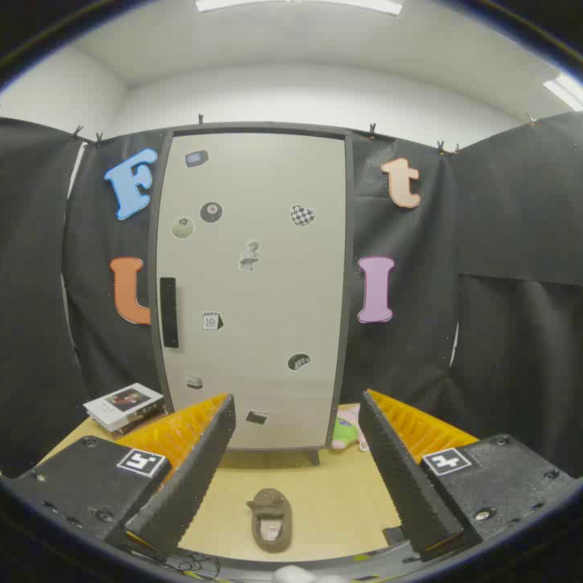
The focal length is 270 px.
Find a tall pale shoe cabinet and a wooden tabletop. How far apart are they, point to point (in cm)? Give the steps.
Tall pale shoe cabinet: at (253, 282), depth: about 46.9 cm
Wooden tabletop: at (332, 493), depth: about 48.2 cm
Gap in the image plane: about 60.3 cm
Depth gap = 48.2 - 46.9 = 1.3 cm
Straight-line distance = sqrt(gap in the image plane^2 + depth gap^2) = sqrt(60.3^2 + 1.3^2) = 60.3 cm
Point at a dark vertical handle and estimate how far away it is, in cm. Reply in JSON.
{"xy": [168, 311], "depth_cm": 44.5}
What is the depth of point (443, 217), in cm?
106.7
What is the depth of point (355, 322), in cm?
113.3
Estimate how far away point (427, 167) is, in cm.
104.1
